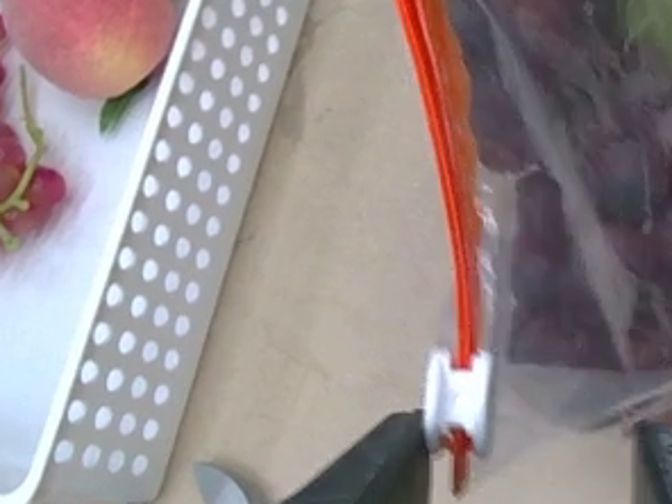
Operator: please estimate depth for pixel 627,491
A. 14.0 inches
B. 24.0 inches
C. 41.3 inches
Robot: A
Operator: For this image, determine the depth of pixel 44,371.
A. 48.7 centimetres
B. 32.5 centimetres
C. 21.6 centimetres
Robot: A
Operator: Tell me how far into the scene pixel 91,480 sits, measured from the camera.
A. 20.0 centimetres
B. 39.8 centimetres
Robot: B
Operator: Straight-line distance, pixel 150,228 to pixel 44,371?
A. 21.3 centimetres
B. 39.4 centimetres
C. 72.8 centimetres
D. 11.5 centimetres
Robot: D
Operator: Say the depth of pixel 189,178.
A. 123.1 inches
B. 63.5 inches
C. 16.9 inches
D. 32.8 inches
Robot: C
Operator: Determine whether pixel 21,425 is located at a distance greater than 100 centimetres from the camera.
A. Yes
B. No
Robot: B
